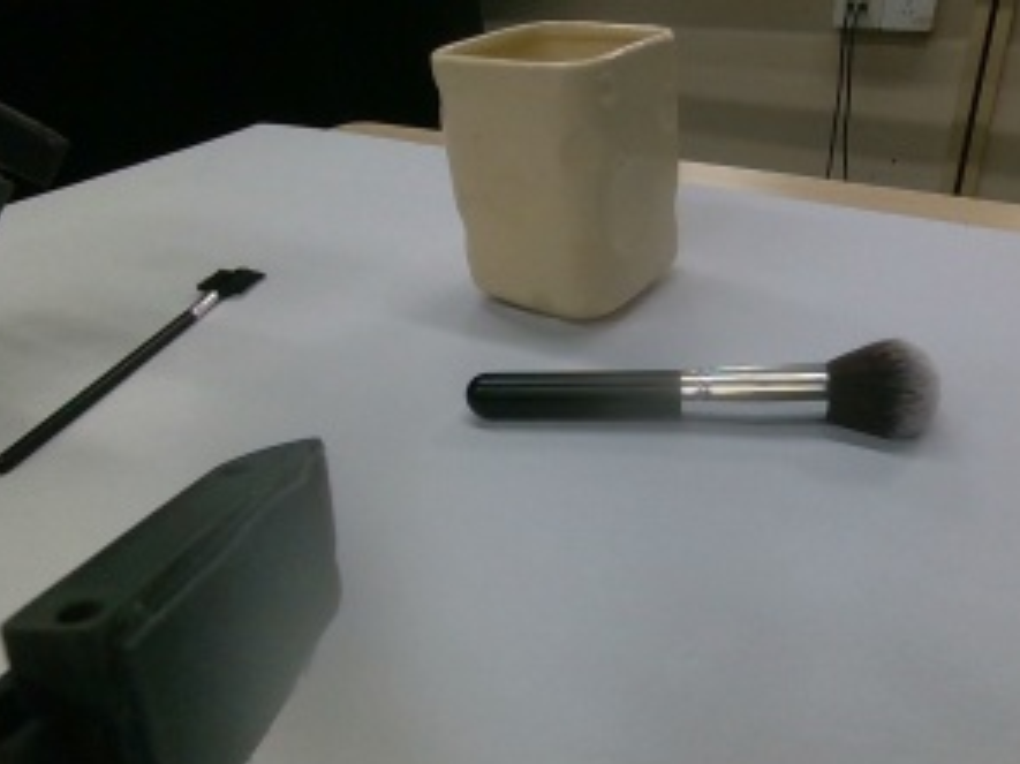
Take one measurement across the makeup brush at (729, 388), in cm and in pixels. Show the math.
True size ≈ 16.1 cm
Opposite edges: (468, 388), (935, 388)
Size in pixels = 935 - 468 = 467 px
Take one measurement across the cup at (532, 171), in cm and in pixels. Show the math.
True size ≈ 9.6 cm
Opposite edges: (451, 171), (675, 171)
Size in pixels = 675 - 451 = 224 px
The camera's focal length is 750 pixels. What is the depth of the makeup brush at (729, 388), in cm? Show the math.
Distance = focal length · true size / size in pixels = 750 · 16.1 / 467 = 25.9 cm
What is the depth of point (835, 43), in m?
1.38
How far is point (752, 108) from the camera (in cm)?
151.6
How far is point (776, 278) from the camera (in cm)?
35.7
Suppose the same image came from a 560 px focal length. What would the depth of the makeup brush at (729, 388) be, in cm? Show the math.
Distance = focal length · true size / size in pixels = 560 · 16.1 / 467 = 19.3 cm
